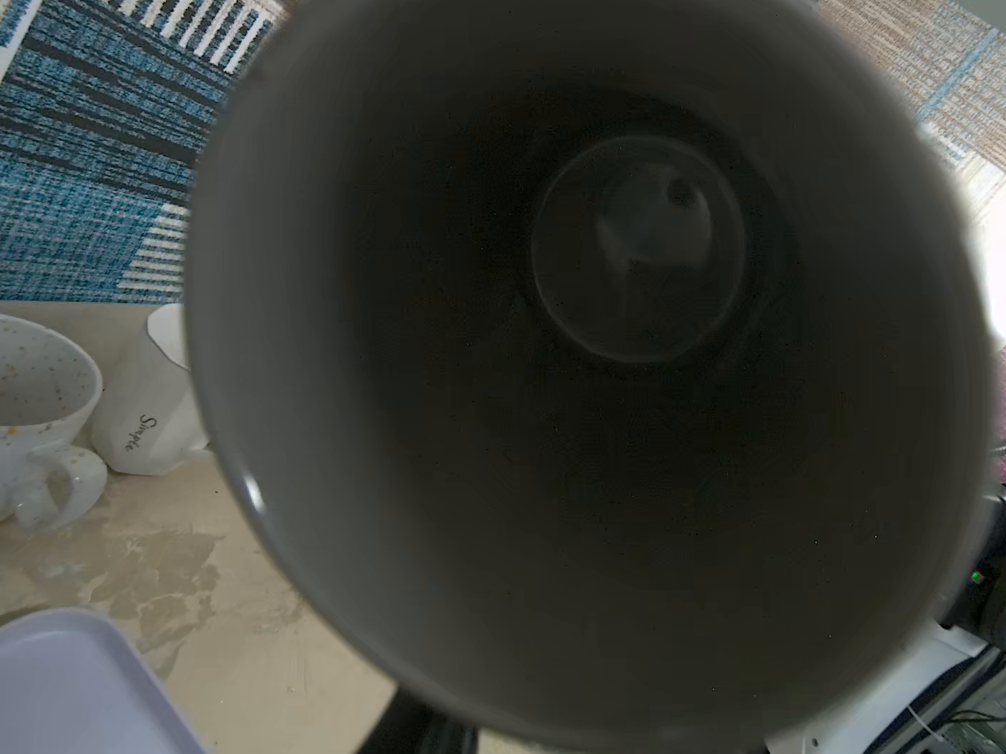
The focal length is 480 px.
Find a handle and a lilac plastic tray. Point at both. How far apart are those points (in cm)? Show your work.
Handle: pixel (72, 460), depth ≈ 26.4 cm
Lilac plastic tray: pixel (49, 691), depth ≈ 25.3 cm
Offset in the image plane ≈ 11.2 cm
Depth offset = 26.4 - 25.3 = 1.1 cm
Straight-line distance = sqrt(offset in the image plane^2 + depth offset^2) = sqrt(11.2^2 + 1.1^2) = 11.3 cm
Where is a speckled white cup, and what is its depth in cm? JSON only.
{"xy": [1, 386], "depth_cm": 30.3}
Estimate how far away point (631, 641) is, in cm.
5.9
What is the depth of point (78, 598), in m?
0.29
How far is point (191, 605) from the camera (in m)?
0.33
